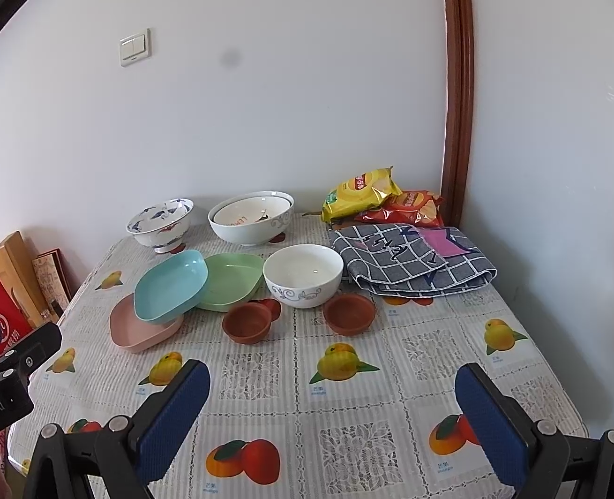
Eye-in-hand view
camera depth of the white bowl at (303, 274) = 0.487 m
farther one between the surface at (268, 180) and the cloth at (412, 261) = The surface at (268, 180)
camera range to the surface at (109, 236) = 0.751 m
depth to the surface at (388, 215) = 0.612 m
Euclidean distance the cloth at (412, 261) to the white bowl at (303, 274) = 0.191 m
